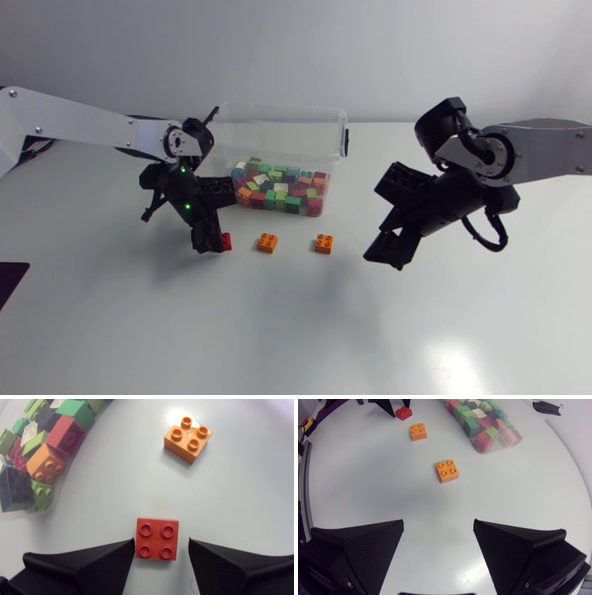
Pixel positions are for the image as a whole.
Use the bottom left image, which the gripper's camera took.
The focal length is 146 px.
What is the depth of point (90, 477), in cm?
12.9
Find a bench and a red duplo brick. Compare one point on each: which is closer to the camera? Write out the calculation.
Bench: pixel (251, 476), depth ≈ 12.9 cm
Red duplo brick: pixel (157, 538), depth ≈ 10.8 cm
Depths: 10.8 < 12.9
Closer: red duplo brick
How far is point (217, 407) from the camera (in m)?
0.13
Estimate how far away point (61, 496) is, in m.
0.13
